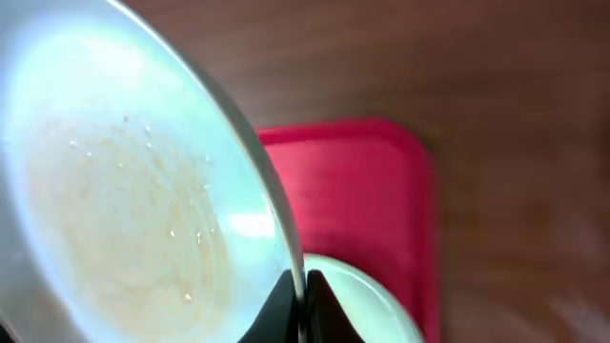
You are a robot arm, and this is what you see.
[request] So is the spot at pixel (510, 89) further from the camera than 10 centimeters, would you say? (Y/N)
[reply] Y.
[request] Camera distance of the spot at pixel (443, 309)?
[reply] 24.5 centimeters.
[request] How much distance separates the camera from the spot at pixel (379, 225)?
[reply] 26.0 centimeters.
